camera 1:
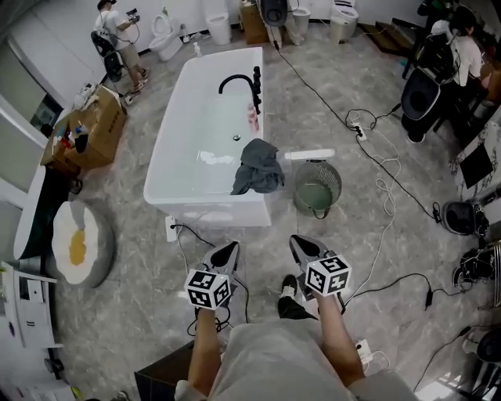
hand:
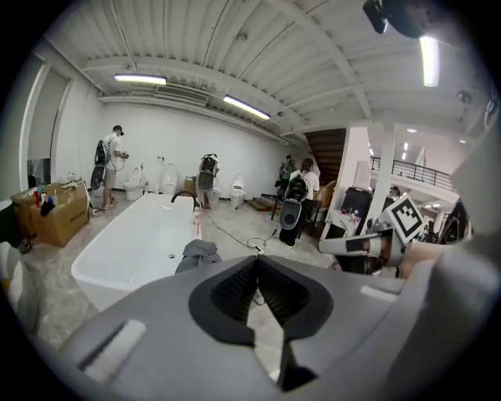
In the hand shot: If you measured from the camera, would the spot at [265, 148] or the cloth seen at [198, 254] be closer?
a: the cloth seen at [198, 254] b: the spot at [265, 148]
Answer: a
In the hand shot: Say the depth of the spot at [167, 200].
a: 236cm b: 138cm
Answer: b
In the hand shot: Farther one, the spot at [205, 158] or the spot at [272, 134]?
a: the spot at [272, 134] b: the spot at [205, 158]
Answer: a
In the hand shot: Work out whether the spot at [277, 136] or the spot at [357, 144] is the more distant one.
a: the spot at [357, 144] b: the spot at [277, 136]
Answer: b
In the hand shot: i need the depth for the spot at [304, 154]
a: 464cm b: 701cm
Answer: a
